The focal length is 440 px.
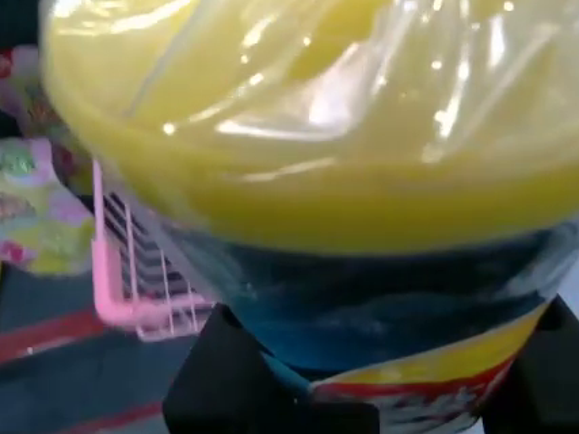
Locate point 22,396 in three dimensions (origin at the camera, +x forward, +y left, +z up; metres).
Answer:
(0.964, 0.532, -0.362)

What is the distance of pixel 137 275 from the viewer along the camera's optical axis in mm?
414

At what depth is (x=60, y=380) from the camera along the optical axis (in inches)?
38.09

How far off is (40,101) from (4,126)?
0.144 meters

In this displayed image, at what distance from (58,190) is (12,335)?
231 mm

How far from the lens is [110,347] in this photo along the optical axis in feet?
3.195

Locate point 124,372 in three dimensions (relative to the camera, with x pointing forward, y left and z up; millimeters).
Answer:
(959, 336, -319)

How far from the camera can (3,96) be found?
58.8 centimetres

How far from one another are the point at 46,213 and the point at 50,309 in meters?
0.148

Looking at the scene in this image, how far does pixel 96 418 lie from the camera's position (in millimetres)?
930

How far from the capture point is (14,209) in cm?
52.6

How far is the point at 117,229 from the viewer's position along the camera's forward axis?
0.423 m

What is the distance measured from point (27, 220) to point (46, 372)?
1.882 ft

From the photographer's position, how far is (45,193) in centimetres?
50.9

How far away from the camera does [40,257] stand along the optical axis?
58.8 cm

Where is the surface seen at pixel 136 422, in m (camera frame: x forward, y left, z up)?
(0.930, 0.302, -0.410)

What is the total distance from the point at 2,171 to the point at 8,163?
1.3 cm

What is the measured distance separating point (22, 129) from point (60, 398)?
0.593 meters
